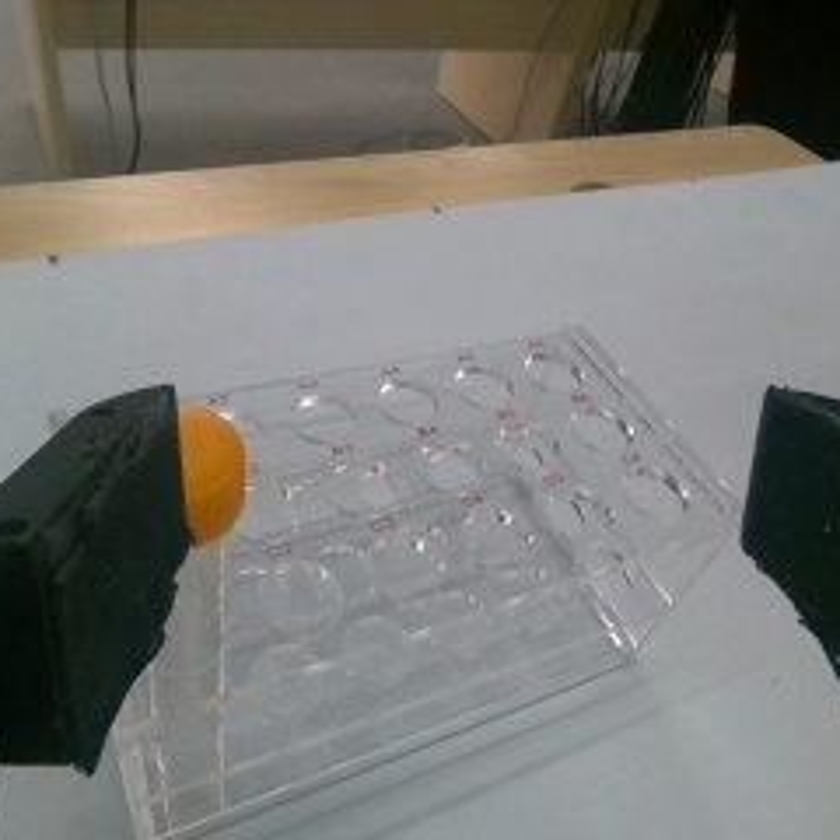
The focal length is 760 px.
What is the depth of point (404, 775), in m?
0.20
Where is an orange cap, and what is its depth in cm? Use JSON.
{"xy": [211, 439], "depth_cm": 11.5}
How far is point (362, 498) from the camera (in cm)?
17.9
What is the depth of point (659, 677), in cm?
23.8
